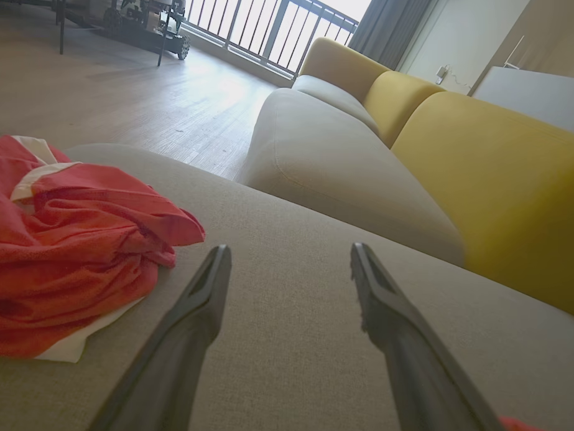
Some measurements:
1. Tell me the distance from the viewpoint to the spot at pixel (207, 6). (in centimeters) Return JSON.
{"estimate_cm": 294.3}
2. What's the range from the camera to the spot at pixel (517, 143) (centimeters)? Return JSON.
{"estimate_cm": 78.6}
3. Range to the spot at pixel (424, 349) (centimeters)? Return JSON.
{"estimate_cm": 6.5}
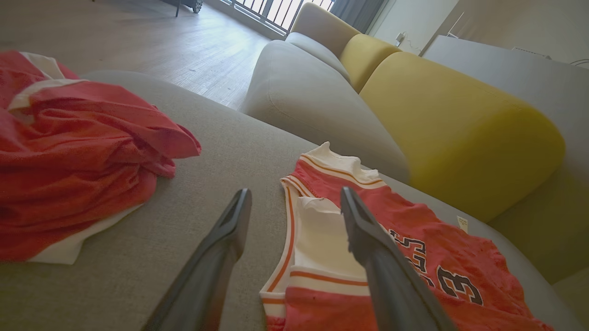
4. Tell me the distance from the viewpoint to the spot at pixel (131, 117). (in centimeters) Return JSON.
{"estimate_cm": 16.4}
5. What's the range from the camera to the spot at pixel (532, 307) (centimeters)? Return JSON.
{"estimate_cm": 33.3}
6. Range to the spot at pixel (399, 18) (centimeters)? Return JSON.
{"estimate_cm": 207.9}
